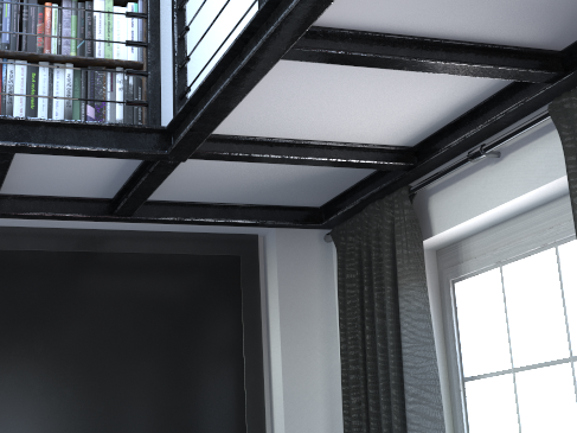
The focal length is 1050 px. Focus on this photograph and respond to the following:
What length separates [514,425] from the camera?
342 cm

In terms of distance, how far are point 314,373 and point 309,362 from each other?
0.05 metres

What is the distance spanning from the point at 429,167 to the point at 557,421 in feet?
3.03

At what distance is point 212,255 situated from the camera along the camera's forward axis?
442cm

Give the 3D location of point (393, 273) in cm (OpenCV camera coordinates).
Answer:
(37, 19, 370)

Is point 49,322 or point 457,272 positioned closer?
point 457,272

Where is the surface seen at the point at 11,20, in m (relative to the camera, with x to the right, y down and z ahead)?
(-1.06, -0.74, 3.93)

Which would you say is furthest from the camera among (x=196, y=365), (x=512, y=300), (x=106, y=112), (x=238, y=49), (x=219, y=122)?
(x=196, y=365)

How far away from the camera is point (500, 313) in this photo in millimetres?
3510

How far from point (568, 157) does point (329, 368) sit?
1.85m

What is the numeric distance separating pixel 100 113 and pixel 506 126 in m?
1.60

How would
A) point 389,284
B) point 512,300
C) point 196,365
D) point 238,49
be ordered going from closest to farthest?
1. point 238,49
2. point 512,300
3. point 389,284
4. point 196,365

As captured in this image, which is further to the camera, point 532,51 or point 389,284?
point 389,284

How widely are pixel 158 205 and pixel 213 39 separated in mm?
816

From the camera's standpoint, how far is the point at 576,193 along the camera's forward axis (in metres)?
2.74

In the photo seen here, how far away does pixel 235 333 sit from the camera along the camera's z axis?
14.3ft

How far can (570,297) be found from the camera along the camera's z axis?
315 cm

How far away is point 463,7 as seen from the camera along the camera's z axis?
2.51 meters

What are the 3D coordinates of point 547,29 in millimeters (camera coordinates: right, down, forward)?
(666, -479, 2670)

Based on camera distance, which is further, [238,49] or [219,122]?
[219,122]

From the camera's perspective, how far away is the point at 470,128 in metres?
3.32

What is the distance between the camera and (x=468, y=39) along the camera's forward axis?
2.71 metres

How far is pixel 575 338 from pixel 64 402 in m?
1.97
